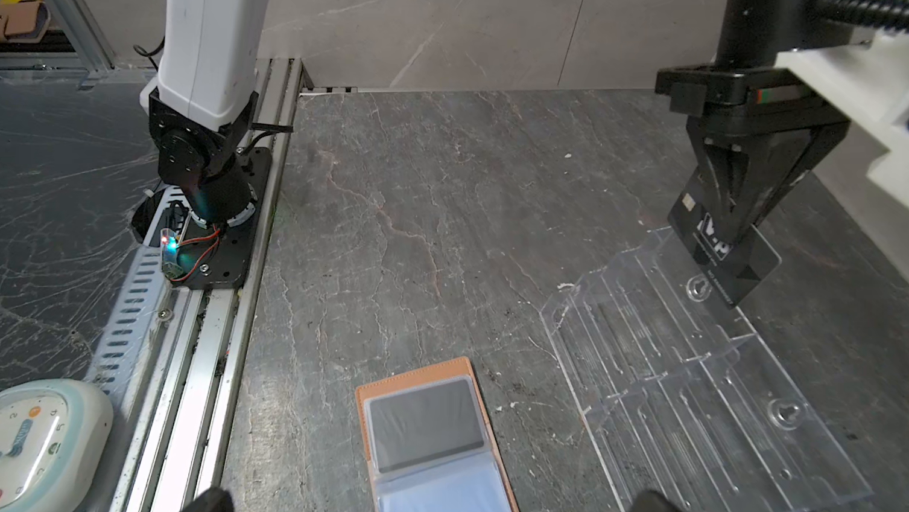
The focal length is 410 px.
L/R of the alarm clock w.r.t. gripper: Left.
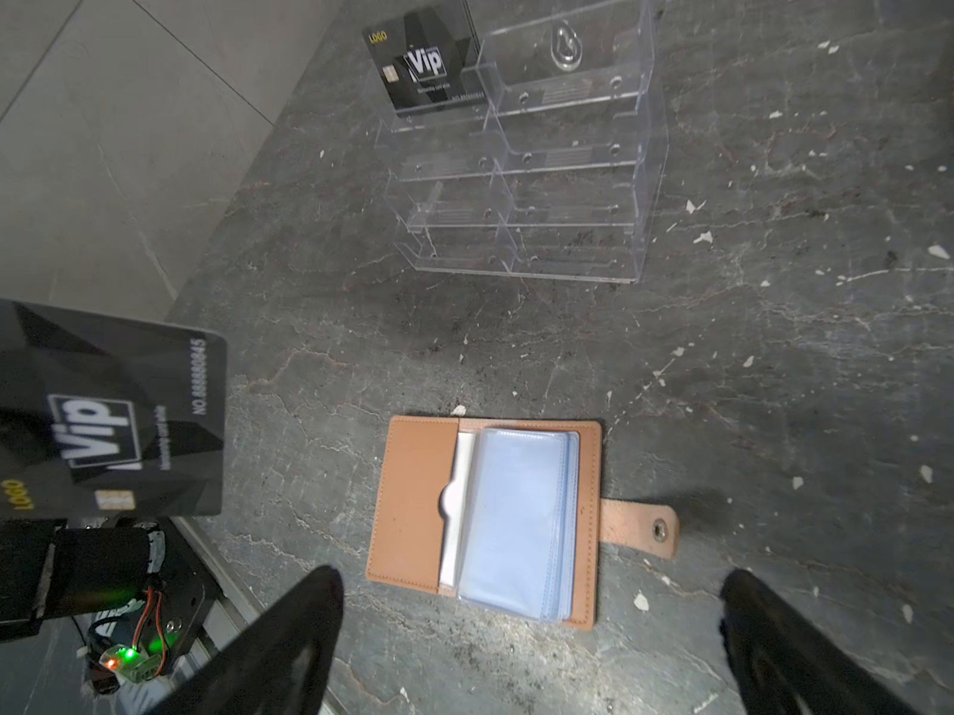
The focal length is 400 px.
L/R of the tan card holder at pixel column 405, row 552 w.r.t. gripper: Left.
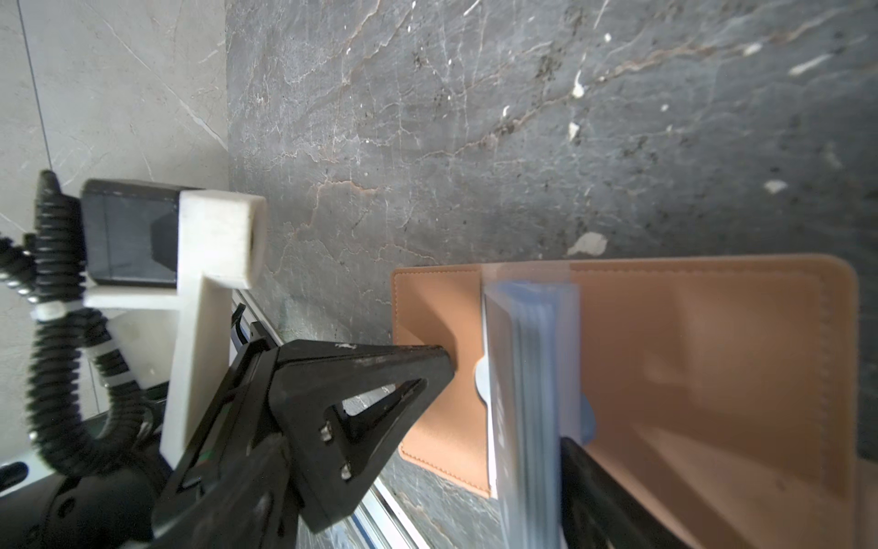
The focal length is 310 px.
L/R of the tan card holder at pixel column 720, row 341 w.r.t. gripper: Right.
